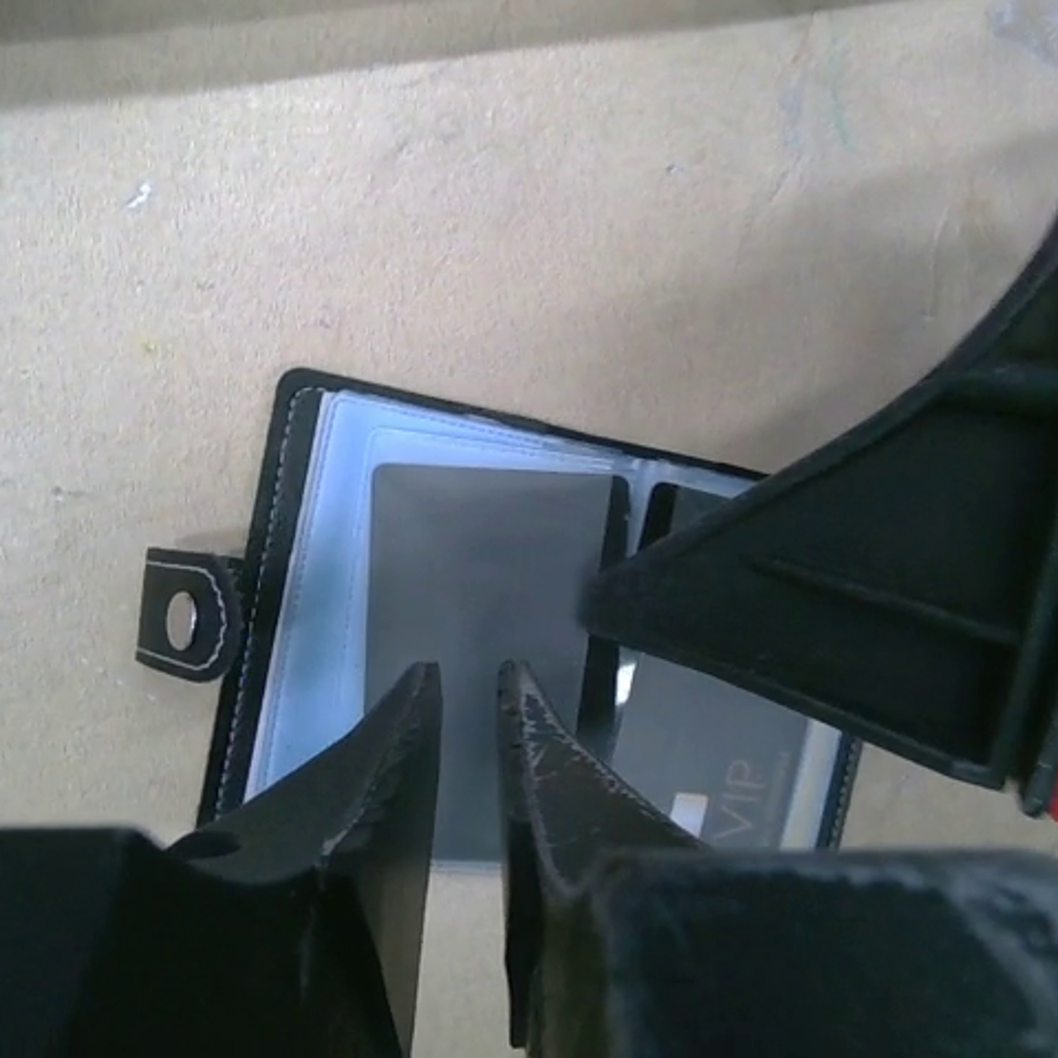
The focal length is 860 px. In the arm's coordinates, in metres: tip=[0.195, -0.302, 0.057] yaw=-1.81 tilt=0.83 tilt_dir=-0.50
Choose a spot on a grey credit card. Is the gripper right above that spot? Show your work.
Grey credit card: at (483, 552)
Where the gripper would land: (428, 646)
Offset right in the picture ≈ 0.012 m
Offset up in the picture ≈ 0.020 m
Picture right, in the arm's axes = (cos(yaw), sin(yaw)) = (cos(-1.81), sin(-1.81)) = (-0.237, -0.972)
Picture up, in the arm's axes = (-sin(yaw), cos(yaw)) = (0.972, -0.237)
Move = offset right × picture right + offset up × picture up = 0.012 × (-0.237, -0.972) + 0.020 × (0.972, -0.237) = (0.017, -0.016) m
Target = tip + move = (0.195, -0.302) + (0.017, -0.016) = (0.212, -0.318) m
Distance to move = √(0.017² + (-0.016)²) = 0.023 m
Lined up (within 0.02 m)? 0.023 ≥ 0.02, so no
